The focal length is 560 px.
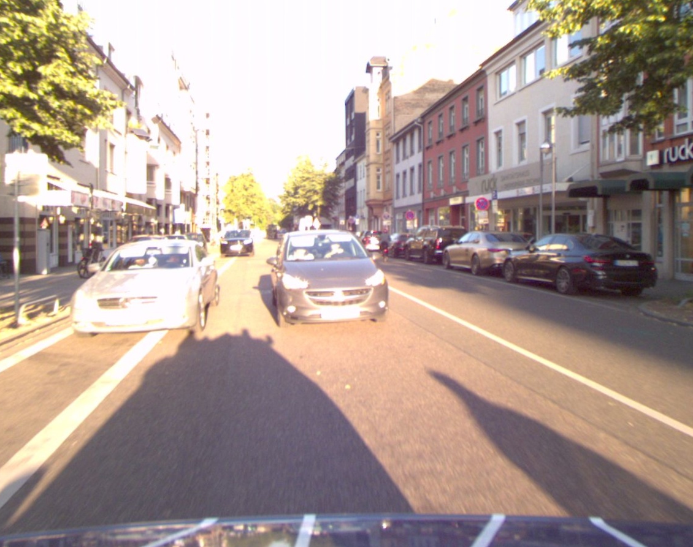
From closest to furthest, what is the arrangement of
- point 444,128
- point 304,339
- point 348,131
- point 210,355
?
point 210,355
point 304,339
point 444,128
point 348,131

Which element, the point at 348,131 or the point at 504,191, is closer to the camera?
the point at 504,191

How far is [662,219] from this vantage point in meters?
17.5

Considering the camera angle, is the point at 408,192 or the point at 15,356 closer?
the point at 15,356

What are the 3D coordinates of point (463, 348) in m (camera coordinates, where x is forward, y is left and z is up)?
(7.61, -1.53, -0.97)

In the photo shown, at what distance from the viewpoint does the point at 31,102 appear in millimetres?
8463

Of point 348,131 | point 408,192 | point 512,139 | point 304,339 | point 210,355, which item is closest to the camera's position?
point 210,355

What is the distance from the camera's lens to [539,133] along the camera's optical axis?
23.7 meters

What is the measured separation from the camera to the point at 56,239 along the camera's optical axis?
22497 mm

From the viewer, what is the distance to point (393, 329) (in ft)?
29.3

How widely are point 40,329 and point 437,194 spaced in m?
31.2

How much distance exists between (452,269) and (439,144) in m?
17.7

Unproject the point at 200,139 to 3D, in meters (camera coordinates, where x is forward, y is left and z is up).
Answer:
(67.53, 18.37, 16.69)

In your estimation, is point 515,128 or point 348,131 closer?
point 515,128

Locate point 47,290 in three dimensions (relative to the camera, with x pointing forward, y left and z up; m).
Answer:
(15.43, 8.55, -0.48)

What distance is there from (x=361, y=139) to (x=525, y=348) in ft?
211

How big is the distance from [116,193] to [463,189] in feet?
65.8

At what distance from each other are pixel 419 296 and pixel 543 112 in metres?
14.1

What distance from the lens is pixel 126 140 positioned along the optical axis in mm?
32763

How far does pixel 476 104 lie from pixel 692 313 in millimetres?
22099

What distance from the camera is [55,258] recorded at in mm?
22442

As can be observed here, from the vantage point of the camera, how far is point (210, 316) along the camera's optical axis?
10.6 m

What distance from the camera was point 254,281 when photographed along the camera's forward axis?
55.7ft
